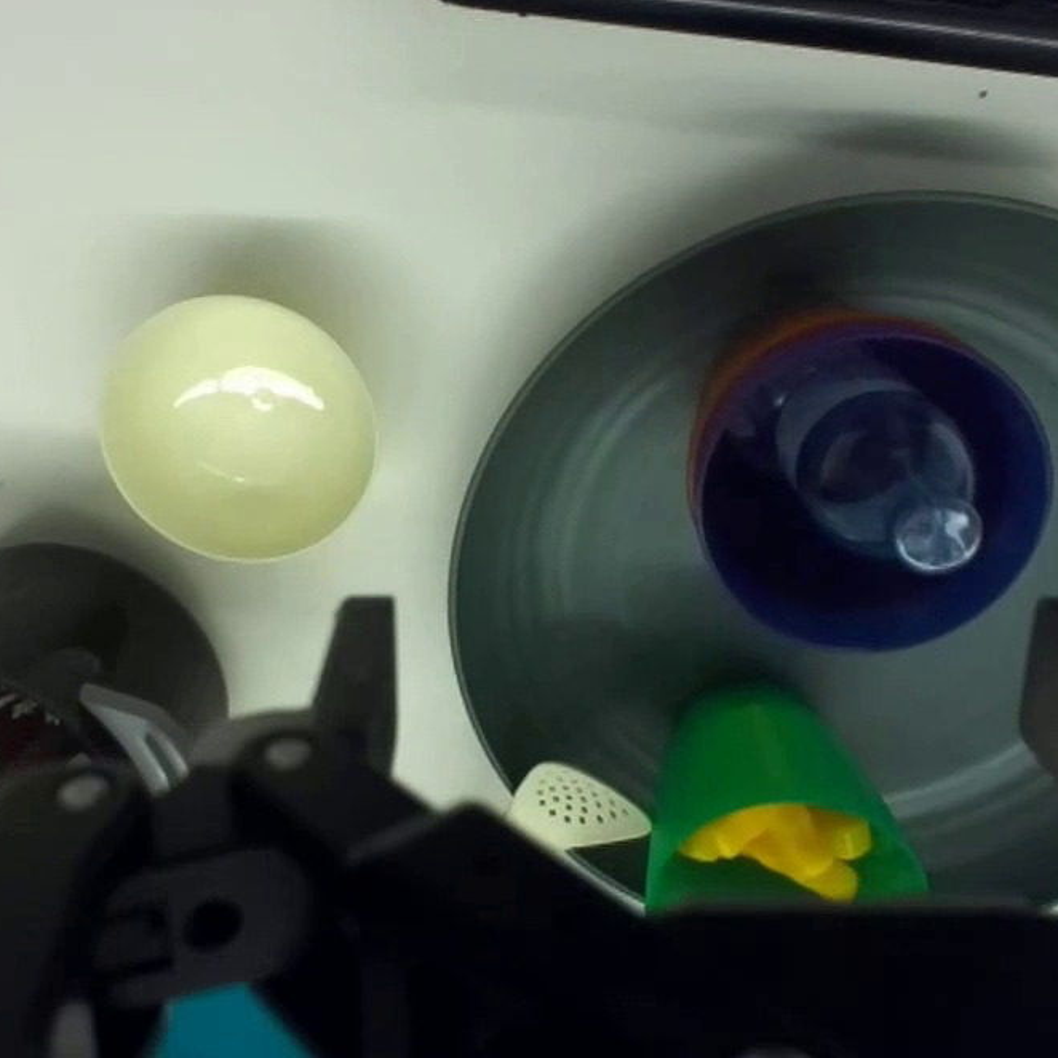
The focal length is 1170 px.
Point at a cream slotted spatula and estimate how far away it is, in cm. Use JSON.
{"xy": [571, 807], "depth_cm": 36.5}
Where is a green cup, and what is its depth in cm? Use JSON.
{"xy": [755, 756], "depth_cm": 34.5}
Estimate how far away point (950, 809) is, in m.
0.409
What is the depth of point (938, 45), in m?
0.305
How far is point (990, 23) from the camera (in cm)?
30.3
